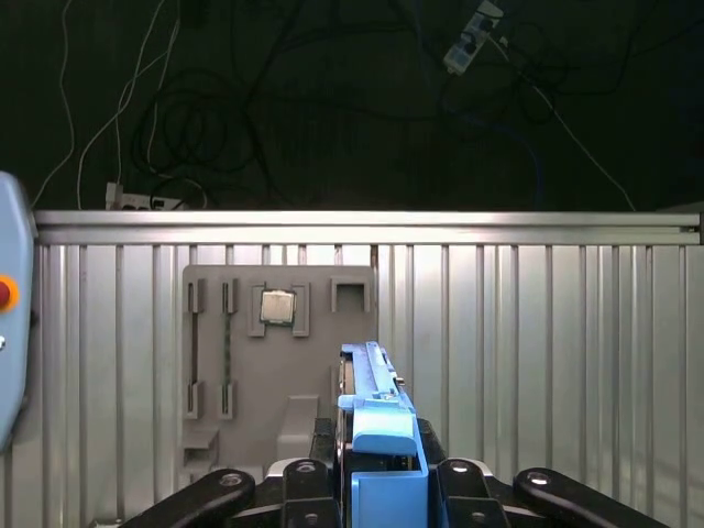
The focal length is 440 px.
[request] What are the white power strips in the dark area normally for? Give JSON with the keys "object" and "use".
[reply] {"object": "power strip", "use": "supplying mains electricity to several plugged-in devices"}
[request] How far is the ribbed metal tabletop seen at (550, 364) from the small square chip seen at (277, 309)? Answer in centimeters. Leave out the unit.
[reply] 31.1
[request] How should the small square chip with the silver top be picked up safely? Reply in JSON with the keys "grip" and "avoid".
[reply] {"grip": "hold it gently by its edges", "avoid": "touching the contacts, static discharge and squeezing hard"}
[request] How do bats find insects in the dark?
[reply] Many bats use echolocation, making high-pitched calls and listening for the echoes.
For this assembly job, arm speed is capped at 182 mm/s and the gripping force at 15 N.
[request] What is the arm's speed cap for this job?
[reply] 182 mm/s
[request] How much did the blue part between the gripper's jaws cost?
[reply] The photo can't tell me what the blue part cost.
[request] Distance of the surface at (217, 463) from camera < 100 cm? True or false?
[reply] True.
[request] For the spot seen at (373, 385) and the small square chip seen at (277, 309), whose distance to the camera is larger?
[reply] small square chip
